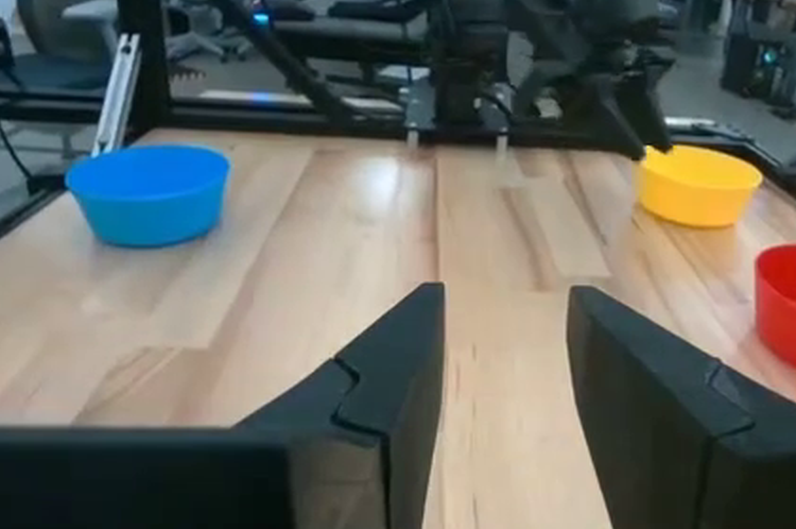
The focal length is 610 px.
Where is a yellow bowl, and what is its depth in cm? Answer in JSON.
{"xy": [674, 187], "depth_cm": 56.4}
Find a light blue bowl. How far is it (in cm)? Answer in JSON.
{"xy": [148, 176], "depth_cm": 53.0}
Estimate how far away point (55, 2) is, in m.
2.254
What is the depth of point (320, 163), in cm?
65.9
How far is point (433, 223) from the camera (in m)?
0.542
